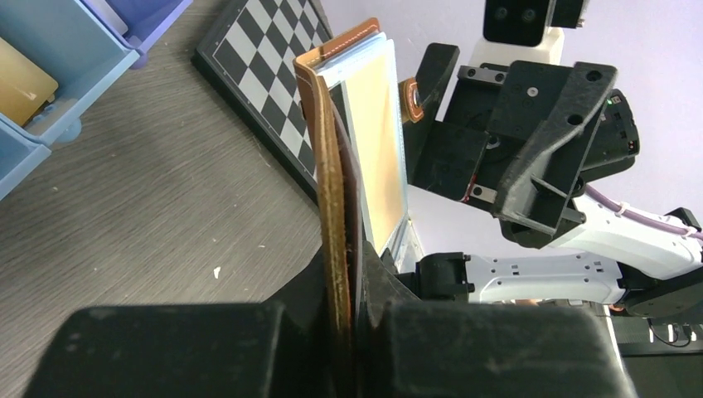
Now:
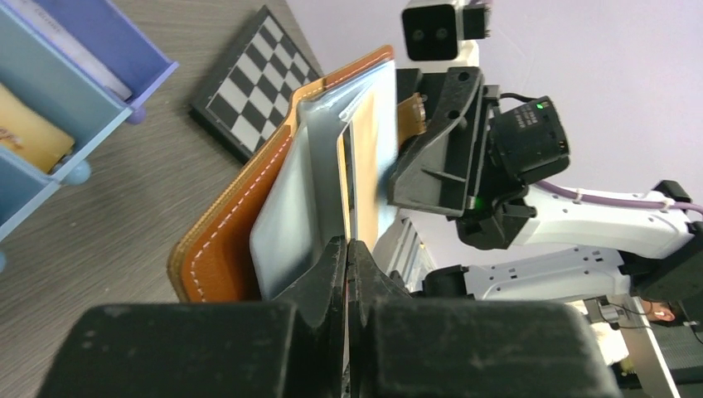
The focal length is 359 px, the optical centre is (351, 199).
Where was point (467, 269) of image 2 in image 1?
[468, 258]
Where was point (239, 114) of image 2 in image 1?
[247, 67]
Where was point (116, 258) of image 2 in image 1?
[106, 231]
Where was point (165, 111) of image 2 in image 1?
[164, 54]
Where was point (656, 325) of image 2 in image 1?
[615, 315]
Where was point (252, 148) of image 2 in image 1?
[259, 109]
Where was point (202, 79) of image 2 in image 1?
[207, 19]
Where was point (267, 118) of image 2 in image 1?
[275, 75]
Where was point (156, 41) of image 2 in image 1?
out of view
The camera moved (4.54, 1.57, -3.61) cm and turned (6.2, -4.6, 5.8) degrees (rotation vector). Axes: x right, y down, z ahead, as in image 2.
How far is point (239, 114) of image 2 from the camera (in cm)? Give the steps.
Match in image 1: (247, 67)
Lens distortion: small
With the camera's turn undone = (247, 67) rotated by (-6.2, 4.6, -5.8) degrees = (270, 121)
Disparity in x = 270 - 239 = 31 px
Pixels from centre = 270 - 351 = -81 px
Depth = (focal length · move right - pixels from centre · move ahead) / disparity = (359 · 4.54 - (-81) · (-3.61)) / 31 = (1629.86 - 292.41) / 31 = 1337.45 / 31 = 43.1 cm
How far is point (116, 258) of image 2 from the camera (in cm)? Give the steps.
Match in image 1: (106, 231)
Lens distortion: small
With the camera's turn undone = (106, 231) rotated by (-6.2, 4.6, -5.8) degrees = (148, 291)
Disparity in y = 291 - 258 = 33 px
Pixels from centre = 291 - 199 = 92 px
Depth = (focal length · move down - pixels from centre · move ahead) / disparity = (359 · 1.57 - 92 · (-3.61)) / 33 = (563.63 - (-332.12)) / 33 = 895.75 / 33 = 27.1 cm
